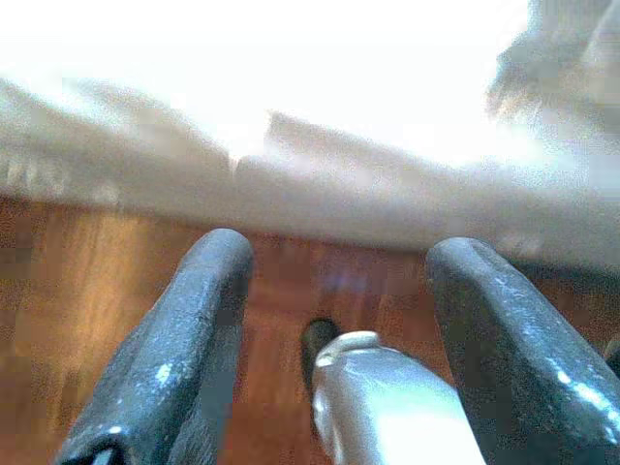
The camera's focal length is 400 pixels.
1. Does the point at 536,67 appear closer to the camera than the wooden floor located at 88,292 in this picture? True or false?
true
